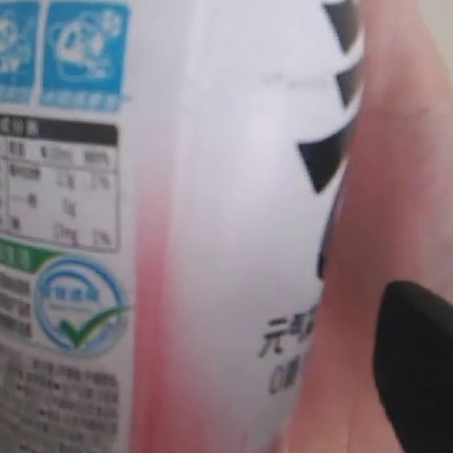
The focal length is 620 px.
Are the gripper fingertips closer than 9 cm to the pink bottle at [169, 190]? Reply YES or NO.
YES
